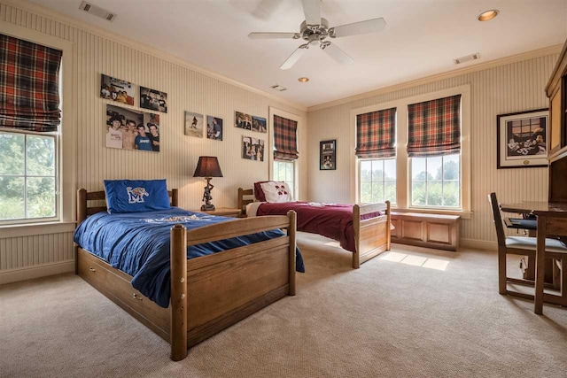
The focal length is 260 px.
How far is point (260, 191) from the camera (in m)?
4.619
